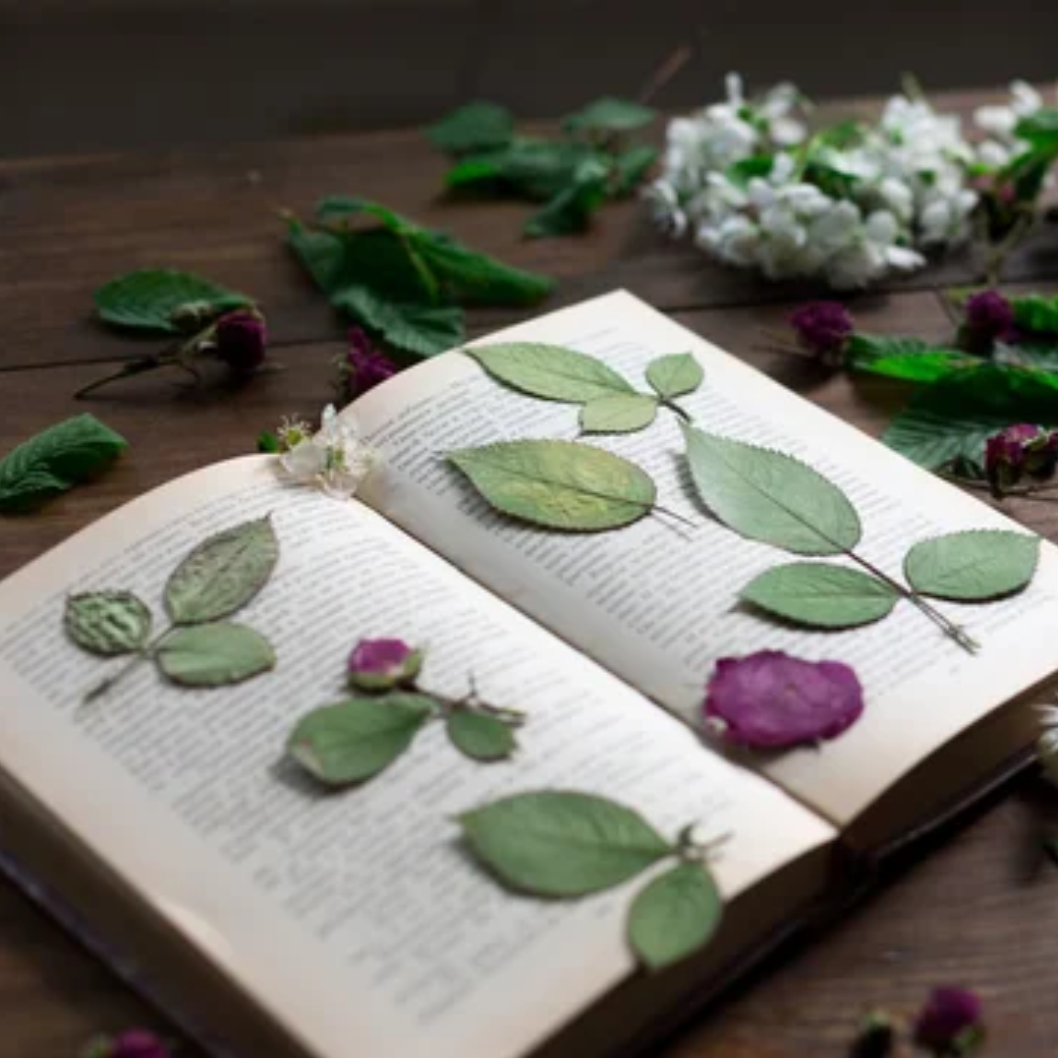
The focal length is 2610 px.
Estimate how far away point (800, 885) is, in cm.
62.4
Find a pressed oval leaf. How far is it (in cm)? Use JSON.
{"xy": [561, 841], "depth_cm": 60.7}
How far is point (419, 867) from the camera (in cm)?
60.3
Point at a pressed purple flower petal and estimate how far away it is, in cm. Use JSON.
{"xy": [782, 699], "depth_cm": 64.3}
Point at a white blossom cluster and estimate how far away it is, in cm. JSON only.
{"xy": [814, 187], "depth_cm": 85.8}
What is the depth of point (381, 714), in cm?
63.3
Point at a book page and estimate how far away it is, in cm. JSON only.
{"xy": [708, 564], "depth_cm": 68.5}
